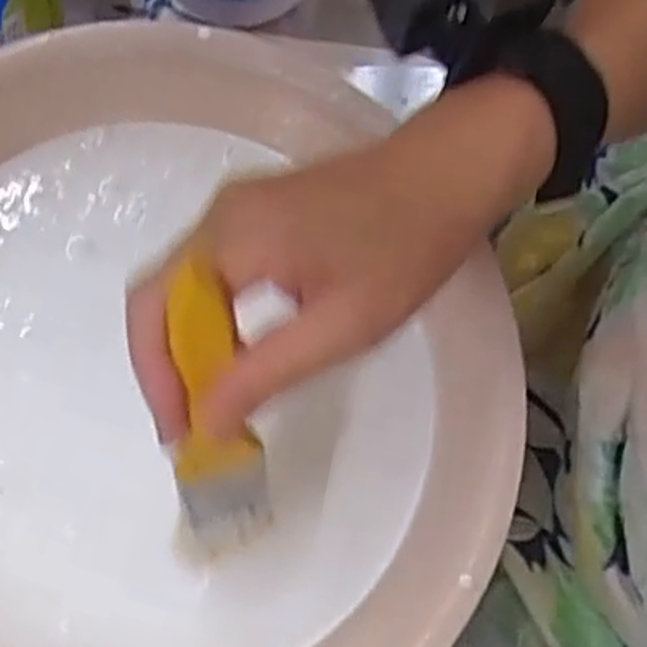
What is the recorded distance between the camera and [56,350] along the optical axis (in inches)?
17.97

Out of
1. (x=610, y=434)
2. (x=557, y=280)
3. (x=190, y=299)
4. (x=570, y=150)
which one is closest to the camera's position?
(x=190, y=299)

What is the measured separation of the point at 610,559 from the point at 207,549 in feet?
0.607

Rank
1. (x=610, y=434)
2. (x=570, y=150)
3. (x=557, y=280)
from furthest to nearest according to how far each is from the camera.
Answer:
(x=557, y=280) → (x=610, y=434) → (x=570, y=150)

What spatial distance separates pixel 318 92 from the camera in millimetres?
431

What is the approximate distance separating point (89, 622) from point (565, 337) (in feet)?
0.998

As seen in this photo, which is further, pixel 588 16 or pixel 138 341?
pixel 588 16

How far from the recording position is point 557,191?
37.2 cm

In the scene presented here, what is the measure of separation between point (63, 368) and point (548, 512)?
27.0 centimetres

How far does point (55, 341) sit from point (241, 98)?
142 millimetres

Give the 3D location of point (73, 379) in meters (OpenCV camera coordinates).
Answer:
(-0.116, 0.026, 0.456)

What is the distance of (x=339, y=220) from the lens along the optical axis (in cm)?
32.1

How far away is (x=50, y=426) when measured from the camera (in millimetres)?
453

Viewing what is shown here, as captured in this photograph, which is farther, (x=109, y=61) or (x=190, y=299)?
(x=109, y=61)

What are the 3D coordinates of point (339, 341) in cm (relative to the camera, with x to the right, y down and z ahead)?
(0.5, 0.5, 32.6)

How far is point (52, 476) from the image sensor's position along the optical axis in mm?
450

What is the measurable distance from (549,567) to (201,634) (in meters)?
0.199

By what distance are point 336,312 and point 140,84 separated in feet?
0.620

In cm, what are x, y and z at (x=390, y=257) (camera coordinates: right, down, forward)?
(2.1, -2.2, 32.4)

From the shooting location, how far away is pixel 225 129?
1.546 feet

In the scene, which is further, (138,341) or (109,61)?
(109,61)

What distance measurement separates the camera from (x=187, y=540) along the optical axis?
1.306 ft

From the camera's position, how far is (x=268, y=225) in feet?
1.025
